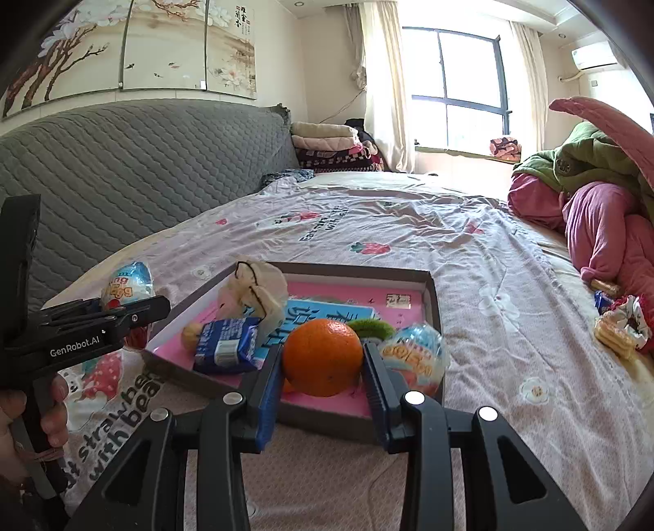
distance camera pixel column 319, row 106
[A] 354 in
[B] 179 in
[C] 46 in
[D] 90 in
D

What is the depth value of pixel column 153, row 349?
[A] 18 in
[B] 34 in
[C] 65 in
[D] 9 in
D

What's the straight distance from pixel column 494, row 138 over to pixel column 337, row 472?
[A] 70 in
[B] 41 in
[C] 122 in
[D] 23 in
C

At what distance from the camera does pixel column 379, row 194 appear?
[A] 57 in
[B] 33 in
B

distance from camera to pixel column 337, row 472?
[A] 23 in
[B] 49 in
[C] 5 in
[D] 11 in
C

